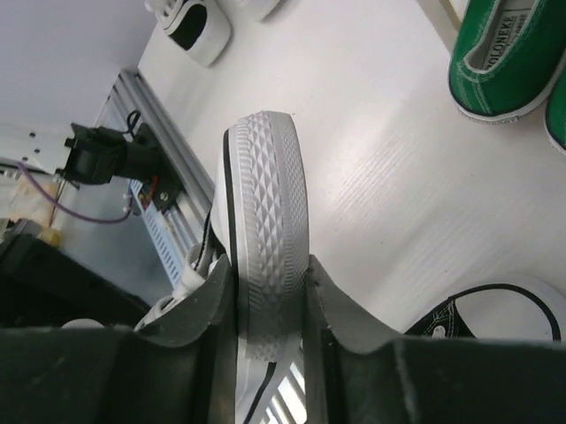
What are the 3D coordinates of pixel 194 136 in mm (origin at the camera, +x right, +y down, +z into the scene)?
(-142, -125, 553)

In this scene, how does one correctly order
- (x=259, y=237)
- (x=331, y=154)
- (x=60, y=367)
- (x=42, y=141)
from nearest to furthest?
(x=60, y=367) < (x=259, y=237) < (x=331, y=154) < (x=42, y=141)

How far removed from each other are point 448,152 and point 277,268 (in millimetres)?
242

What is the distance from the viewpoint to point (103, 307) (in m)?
0.22

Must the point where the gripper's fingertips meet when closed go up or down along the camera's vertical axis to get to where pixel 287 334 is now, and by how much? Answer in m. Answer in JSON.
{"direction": "down", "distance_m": 0.023}

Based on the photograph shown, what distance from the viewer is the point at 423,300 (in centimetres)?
29.8

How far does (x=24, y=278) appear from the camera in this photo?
186 millimetres

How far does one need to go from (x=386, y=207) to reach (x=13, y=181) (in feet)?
3.25

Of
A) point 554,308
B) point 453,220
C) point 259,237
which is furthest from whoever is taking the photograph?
point 453,220

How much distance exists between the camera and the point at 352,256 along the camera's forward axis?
0.35 metres

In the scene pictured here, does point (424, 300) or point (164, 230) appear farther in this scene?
point (164, 230)

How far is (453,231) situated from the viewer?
287mm

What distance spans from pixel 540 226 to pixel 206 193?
406 mm

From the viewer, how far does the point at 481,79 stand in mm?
193

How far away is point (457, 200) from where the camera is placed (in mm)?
287

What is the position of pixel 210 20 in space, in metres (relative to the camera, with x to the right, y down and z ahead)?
(-0.104, -0.278, 0.491)

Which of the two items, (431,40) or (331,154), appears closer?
(431,40)

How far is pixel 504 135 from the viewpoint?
0.27 m

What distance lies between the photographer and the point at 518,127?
0.866 ft

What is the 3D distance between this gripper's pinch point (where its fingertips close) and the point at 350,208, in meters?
0.22

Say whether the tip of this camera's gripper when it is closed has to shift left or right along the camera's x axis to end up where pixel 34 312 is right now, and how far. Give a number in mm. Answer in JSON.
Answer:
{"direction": "left", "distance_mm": 136}

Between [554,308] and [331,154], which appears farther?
[331,154]

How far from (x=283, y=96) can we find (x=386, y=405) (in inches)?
16.74

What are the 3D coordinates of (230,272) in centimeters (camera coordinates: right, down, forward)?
(-1.8, 2.0, 11.8)

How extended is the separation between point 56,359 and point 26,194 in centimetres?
112.3

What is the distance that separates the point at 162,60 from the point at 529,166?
0.63 m

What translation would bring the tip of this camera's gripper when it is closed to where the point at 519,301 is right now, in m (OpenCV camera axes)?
(0.159, 0.037, 0.076)
